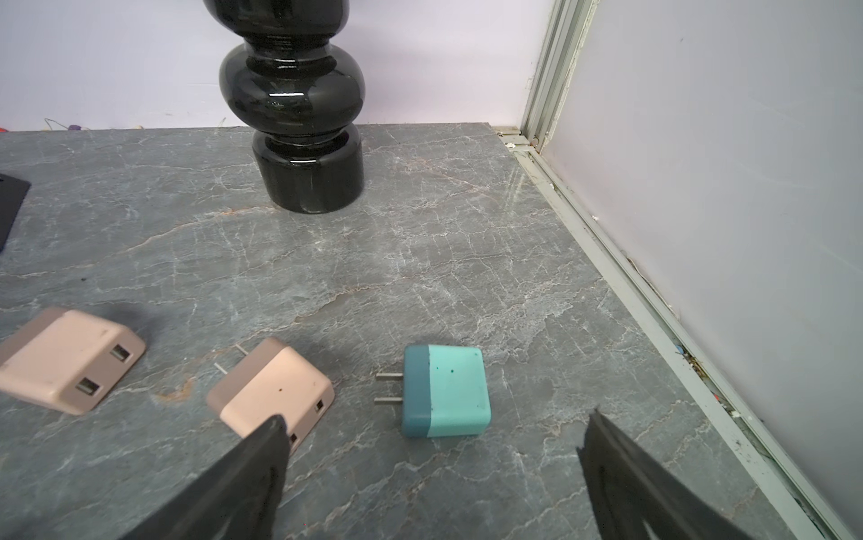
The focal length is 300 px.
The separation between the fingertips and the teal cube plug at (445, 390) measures 7 centimeters.
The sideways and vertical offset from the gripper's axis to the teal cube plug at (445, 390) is 1 centimeter right and 4 centimeters down.
